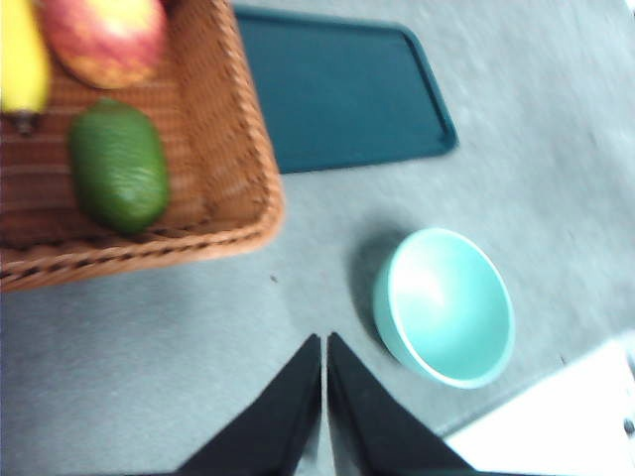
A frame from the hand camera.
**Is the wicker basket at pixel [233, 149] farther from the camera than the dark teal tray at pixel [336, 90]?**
no

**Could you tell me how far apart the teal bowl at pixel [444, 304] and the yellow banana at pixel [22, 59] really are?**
About 36.0 cm.

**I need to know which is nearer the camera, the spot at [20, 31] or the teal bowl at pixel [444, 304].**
Closer: the spot at [20, 31]

